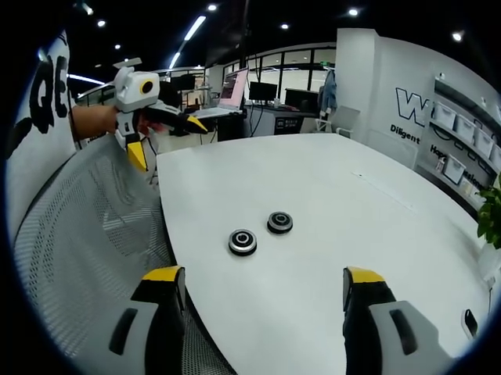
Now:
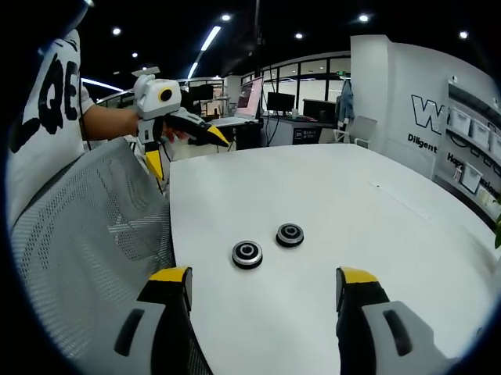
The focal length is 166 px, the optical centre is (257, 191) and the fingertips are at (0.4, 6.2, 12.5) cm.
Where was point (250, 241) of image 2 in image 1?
[244, 230]
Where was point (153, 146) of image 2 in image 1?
[134, 138]
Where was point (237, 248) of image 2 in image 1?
[233, 236]
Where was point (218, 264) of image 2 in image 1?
[215, 252]
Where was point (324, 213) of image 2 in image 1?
[310, 202]
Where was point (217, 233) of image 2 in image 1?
[208, 224]
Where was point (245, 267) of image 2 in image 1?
[241, 254]
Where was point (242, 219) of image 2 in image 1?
[233, 208]
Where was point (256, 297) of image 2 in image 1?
[254, 282]
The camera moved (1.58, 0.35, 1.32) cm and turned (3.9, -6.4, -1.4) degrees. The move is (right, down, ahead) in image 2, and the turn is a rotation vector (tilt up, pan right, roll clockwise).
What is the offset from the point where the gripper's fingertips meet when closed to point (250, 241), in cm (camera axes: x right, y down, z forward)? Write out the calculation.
In image 1: (244, 230)
Lens distortion: too large to triangulate
Depth by eye ≈ 23.5 cm
Right of the camera ≈ -1.1 cm
Down from the camera ≈ 7.3 cm
Offset = (right, down, depth) - fingertips = (-1.1, 7.3, 23.5) - (0.4, 6.2, 12.5) = (-1.5, 1.1, 11.0) cm
Is that point where the fingertips would close? no
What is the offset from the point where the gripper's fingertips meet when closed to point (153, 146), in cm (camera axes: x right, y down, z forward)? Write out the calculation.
In image 1: (134, 138)
Lens distortion: too large to triangulate
Depth by eye ≈ 22.5 cm
Right of the camera ≈ -16.9 cm
Down from the camera ≈ -7.4 cm
Offset = (right, down, depth) - fingertips = (-16.9, -7.4, 22.5) - (0.4, 6.2, 12.5) = (-17.3, -13.6, 10.0) cm
Is that point where the fingertips would close? no
